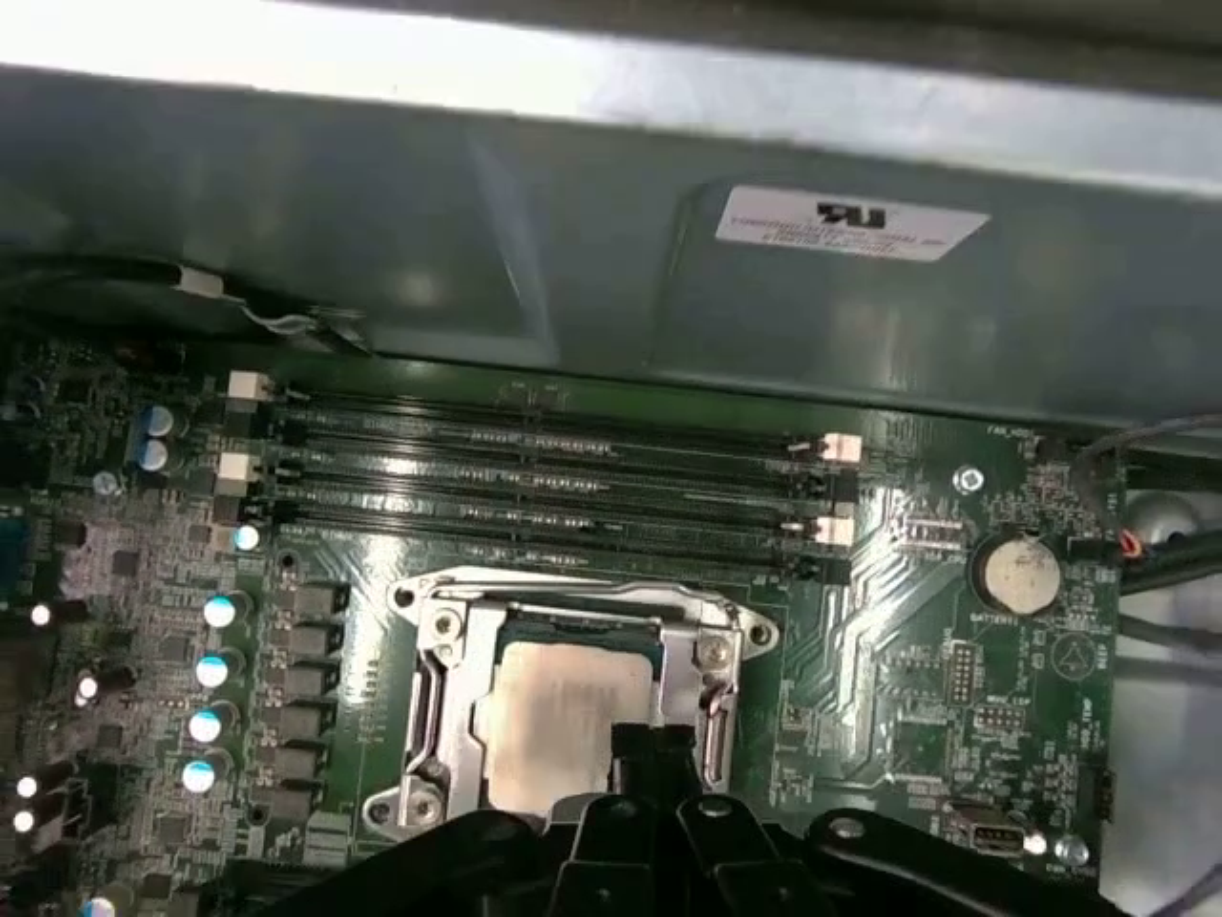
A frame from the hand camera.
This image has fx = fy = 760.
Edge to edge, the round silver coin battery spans 0.02 m.
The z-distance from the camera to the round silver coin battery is 0.20 m.
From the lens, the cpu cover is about 0.19 m away.
